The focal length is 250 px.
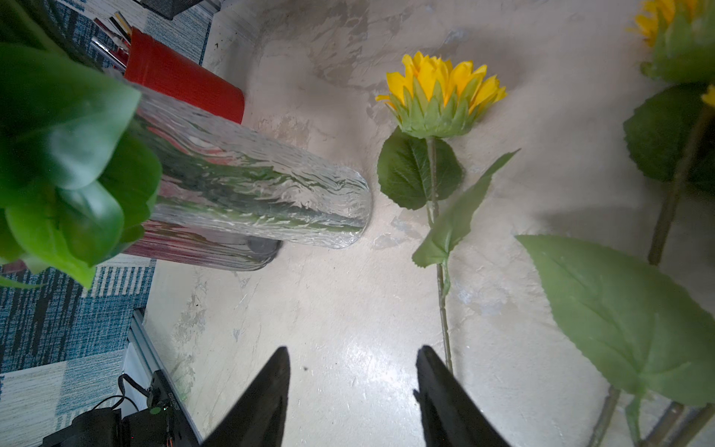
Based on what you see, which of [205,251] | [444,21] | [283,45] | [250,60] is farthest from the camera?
[250,60]

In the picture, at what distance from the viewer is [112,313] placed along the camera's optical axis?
622 mm

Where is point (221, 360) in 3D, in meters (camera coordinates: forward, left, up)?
(0.392, 0.207, -0.203)

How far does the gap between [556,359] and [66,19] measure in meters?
0.84

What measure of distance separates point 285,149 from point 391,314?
166 millimetres

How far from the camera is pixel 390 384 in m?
0.23

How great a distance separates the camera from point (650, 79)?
0.15 metres

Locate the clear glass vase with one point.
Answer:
(252,185)

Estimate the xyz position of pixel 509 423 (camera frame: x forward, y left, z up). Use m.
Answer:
(0.176, -0.110, -0.132)

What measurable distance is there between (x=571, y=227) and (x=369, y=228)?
0.525ft

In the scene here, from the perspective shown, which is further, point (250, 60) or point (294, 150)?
point (250, 60)

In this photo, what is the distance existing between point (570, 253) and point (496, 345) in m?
0.08

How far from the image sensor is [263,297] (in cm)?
35.0

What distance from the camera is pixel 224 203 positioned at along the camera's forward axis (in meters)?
0.16

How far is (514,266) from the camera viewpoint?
185mm

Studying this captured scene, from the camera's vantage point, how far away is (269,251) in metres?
0.33

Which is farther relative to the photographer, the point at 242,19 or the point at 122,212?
the point at 242,19

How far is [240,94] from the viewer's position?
0.44 m
